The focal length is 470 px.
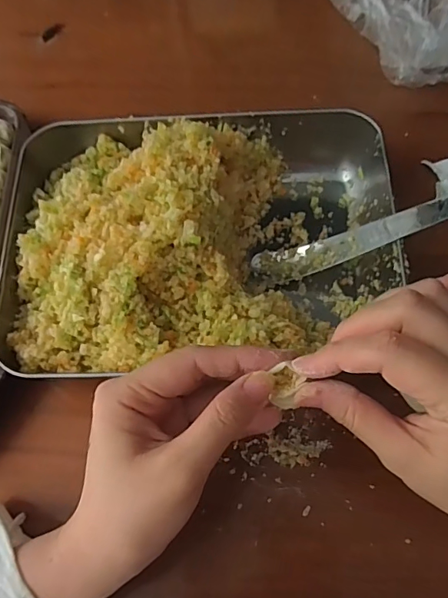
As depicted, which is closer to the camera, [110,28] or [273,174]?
[273,174]

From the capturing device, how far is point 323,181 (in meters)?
0.38

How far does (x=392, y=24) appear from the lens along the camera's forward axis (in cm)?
41.1

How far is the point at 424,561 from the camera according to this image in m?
0.24

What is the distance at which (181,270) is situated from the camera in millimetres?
299

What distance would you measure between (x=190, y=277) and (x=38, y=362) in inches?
4.15

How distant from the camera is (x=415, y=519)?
0.26m

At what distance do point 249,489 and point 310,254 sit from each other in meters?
0.17

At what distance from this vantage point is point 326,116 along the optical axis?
1.174 ft

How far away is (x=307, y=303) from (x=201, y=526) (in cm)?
16.6

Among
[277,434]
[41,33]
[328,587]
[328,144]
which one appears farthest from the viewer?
[41,33]

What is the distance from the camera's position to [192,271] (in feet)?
0.99

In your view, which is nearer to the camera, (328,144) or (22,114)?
(328,144)

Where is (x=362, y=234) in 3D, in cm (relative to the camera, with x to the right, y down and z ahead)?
(9.3, -4.1, 31.4)

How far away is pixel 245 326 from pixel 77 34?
14.54 inches

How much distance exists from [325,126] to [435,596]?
1.057 ft

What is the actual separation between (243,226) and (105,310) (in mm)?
131

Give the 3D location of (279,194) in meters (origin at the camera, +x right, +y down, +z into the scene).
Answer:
(0.045, -0.079, 0.381)

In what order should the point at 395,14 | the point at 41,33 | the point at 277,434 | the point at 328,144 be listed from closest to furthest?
1. the point at 277,434
2. the point at 328,144
3. the point at 395,14
4. the point at 41,33

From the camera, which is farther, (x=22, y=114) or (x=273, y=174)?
(x=22, y=114)

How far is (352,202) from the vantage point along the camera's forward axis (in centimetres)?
36.9

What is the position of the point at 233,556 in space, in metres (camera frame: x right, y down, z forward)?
(0.006, 0.154, 0.259)

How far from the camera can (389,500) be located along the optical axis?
26.3 cm
